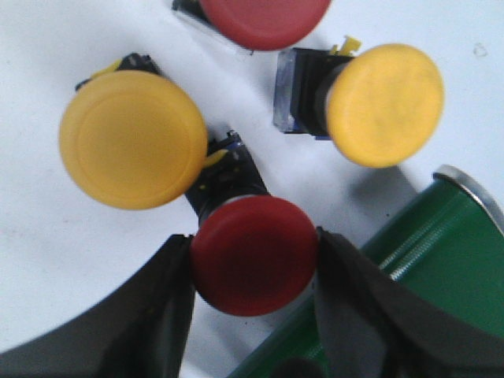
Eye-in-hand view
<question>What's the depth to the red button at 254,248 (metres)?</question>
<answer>0.11 metres</answer>
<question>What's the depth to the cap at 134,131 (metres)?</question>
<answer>0.10 metres</answer>
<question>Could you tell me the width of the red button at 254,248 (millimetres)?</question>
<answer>39 millimetres</answer>
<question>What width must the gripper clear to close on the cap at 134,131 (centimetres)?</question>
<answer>4 centimetres</answer>
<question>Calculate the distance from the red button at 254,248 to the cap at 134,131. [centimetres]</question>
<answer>5 centimetres</answer>
